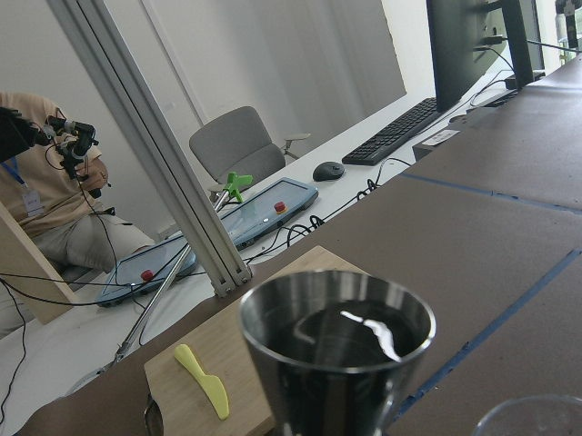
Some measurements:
Looking at this photo, what's the depth of pixel <226, 143> in centimeters? No need to be exact.
218
Pixel <477, 405> — depth in centimeters? No need to be exact.
39
what depth is pixel <249, 262> at
Answer in centimeters. No need to be exact.
101
At what distance from the camera does pixel <425, 168> appear in centimeters? No need to be exact.
83
